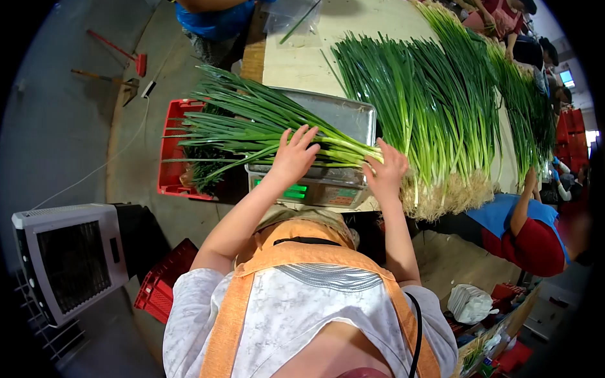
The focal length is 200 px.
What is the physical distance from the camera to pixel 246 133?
46.9 centimetres

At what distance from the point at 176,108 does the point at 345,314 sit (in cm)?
142.8

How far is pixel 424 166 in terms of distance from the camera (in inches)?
23.78

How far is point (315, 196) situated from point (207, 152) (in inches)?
24.97

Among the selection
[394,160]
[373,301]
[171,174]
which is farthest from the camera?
[171,174]

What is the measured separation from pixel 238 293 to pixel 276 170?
26.7 centimetres

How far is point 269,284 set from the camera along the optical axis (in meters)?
0.21

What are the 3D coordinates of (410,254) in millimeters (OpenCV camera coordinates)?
(247, 150, 392)

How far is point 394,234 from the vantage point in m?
0.41

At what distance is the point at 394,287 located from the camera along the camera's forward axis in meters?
0.23

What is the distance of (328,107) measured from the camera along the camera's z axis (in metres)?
0.51

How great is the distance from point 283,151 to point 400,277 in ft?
1.26

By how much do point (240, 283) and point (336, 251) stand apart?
14.0 centimetres

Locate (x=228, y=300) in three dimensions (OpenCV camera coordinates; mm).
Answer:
(-86, 130, 195)

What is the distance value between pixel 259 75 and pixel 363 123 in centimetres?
41.5

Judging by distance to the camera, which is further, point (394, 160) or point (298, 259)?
point (394, 160)

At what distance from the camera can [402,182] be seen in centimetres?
62.6

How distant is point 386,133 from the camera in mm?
617

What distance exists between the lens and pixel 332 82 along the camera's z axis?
2.119 ft

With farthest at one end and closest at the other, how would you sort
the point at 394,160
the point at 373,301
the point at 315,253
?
the point at 394,160, the point at 315,253, the point at 373,301

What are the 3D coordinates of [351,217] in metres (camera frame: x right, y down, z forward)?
(0.364, 0.215, 1.435)

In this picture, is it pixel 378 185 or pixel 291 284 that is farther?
pixel 378 185

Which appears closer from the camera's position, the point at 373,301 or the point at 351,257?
the point at 373,301
